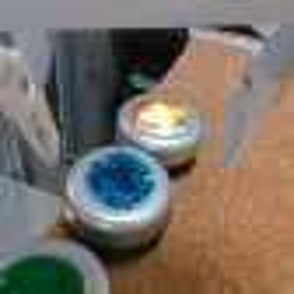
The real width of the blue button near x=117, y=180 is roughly 39 millimetres.
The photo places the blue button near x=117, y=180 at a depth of 225 millimetres.
